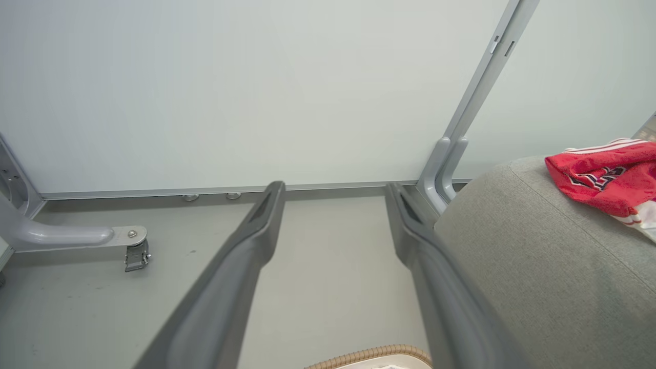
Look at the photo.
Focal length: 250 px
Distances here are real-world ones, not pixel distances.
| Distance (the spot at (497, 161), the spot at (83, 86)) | 109 cm |
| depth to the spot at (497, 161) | 84 cm |
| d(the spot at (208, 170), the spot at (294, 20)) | 37 cm |
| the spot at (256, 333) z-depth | 47 cm |
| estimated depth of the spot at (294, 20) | 43 cm |
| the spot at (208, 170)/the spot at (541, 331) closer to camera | the spot at (541, 331) |
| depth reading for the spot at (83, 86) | 40 cm |
